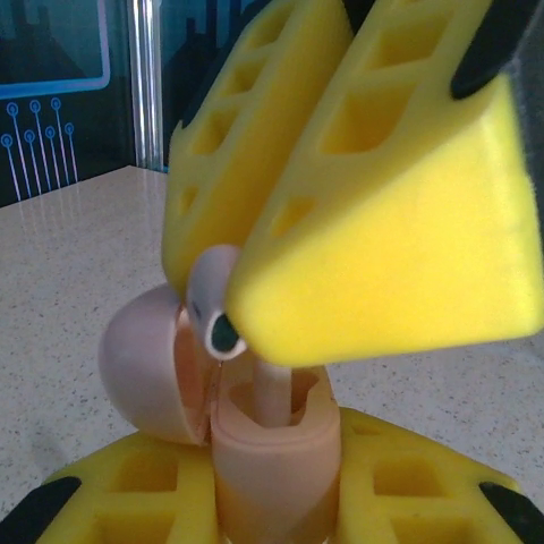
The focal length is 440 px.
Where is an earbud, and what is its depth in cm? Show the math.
Location: (206, 297)
Edge pixels: (210, 247), (219, 360)
Apparent size = √((219 - 210)² + (360 - 247)²) = 113 px
True size ≈ 1.5 cm
Depth = focal length × true size / apparent size = 440 × 1.5 / 113 = 5.8 cm
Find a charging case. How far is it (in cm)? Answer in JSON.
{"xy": [274, 455], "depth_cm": 5.8}
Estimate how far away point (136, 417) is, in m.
0.062
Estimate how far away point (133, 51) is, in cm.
75.3
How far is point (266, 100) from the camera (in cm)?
7.0
